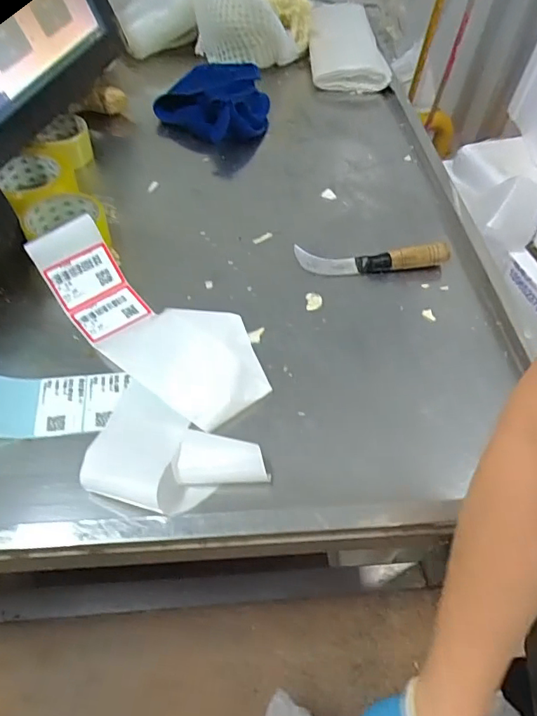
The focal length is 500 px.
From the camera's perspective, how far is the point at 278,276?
58.3 centimetres

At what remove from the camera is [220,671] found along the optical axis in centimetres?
53.6

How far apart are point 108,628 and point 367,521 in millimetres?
343

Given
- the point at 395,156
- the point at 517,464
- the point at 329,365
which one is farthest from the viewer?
the point at 395,156

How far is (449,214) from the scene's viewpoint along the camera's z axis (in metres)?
0.683

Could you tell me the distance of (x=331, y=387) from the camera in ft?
1.636

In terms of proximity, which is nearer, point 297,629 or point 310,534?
point 310,534

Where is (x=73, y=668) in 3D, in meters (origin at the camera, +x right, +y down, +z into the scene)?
(-0.205, 0.325, 0.533)

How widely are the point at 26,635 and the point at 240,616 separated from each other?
0.763 feet

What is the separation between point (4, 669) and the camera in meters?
0.528

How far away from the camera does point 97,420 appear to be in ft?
1.494

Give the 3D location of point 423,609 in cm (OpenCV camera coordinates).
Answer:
(17.4, 28.3, 57.3)

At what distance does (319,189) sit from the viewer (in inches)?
27.40

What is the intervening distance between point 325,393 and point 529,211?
560 mm

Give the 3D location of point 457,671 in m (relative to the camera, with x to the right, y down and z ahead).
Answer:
(0.127, 0.211, 0.344)

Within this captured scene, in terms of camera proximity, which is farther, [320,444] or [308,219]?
[308,219]

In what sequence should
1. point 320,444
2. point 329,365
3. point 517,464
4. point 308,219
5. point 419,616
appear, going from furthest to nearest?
point 308,219 → point 419,616 → point 329,365 → point 320,444 → point 517,464

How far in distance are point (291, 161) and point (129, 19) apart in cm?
62.2

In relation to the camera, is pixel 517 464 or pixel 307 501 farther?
pixel 307 501

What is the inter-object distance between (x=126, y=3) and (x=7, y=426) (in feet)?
3.136

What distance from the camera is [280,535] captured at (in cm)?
39.4

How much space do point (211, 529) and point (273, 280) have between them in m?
0.297

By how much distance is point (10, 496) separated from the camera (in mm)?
408
